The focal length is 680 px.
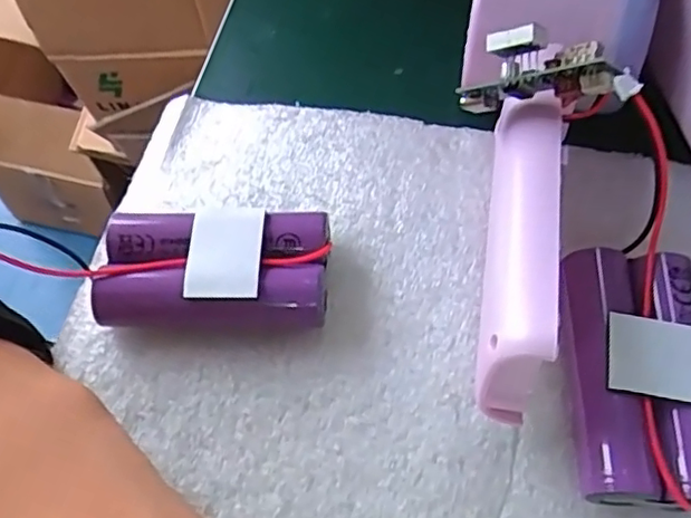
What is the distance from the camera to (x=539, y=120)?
0.587 feet

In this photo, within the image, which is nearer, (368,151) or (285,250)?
(285,250)

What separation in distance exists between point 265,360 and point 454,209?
0.076 meters

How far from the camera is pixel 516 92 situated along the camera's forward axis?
175 millimetres

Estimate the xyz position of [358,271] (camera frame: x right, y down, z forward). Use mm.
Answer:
(4, 4, 210)

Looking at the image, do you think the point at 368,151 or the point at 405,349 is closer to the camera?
the point at 405,349

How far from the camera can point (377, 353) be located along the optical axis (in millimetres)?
196

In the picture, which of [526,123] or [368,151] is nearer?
[526,123]

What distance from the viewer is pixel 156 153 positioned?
244mm

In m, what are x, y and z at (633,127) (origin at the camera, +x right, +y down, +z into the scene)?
(0.096, -0.044, 0.227)

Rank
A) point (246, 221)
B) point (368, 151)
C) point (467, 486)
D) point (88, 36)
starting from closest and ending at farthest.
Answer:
point (467, 486) → point (246, 221) → point (368, 151) → point (88, 36)

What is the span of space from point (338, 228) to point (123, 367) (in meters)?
0.077

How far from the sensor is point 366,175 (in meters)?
0.223

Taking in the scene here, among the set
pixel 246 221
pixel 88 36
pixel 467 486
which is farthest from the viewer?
pixel 88 36

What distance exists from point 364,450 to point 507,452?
38 mm

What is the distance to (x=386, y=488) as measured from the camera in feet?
0.584

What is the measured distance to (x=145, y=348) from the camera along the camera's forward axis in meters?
0.199

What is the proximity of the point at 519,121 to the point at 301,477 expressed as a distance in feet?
0.368

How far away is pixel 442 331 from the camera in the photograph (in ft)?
0.646

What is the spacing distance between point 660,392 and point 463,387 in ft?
0.162

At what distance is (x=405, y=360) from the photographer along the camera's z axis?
193 millimetres

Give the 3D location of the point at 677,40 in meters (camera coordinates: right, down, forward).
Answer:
(0.108, -0.071, 0.222)
